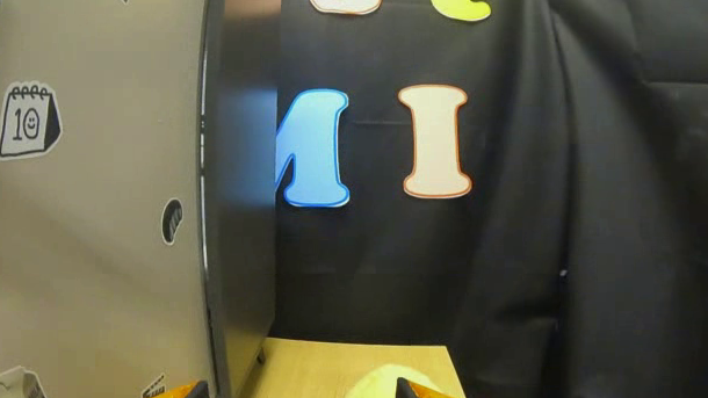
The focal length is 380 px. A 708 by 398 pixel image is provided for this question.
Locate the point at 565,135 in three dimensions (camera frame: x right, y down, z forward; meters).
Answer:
(0.516, -0.186, 0.789)

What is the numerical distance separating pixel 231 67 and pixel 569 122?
2.547 ft

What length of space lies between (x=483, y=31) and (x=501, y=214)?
54.0cm

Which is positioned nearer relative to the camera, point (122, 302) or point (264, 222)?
point (122, 302)

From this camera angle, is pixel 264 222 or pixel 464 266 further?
pixel 464 266

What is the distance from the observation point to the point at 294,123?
82.3 centimetres

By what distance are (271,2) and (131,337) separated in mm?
613

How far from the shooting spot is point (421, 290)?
0.868 metres

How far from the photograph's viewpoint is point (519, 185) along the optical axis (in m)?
0.838

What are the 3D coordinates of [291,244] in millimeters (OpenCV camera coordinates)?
(-142, 117, 835)

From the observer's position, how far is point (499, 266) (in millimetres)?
848

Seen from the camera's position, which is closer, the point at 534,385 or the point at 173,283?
the point at 173,283

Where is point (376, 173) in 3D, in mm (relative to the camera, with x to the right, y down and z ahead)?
(53, -67, 850)

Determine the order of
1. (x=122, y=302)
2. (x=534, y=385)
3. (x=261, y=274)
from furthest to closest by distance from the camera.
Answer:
(x=534, y=385)
(x=261, y=274)
(x=122, y=302)

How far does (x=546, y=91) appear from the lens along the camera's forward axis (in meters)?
0.814

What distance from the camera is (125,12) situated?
20.1 cm

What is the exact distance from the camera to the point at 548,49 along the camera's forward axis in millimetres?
812

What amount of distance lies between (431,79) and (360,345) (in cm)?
73.8

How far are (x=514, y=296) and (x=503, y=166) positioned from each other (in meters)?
0.357

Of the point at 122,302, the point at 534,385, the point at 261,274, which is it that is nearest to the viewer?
the point at 122,302

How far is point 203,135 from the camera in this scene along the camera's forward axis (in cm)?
35.0

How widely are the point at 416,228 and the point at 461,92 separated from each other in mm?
393

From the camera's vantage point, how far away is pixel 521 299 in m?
0.827
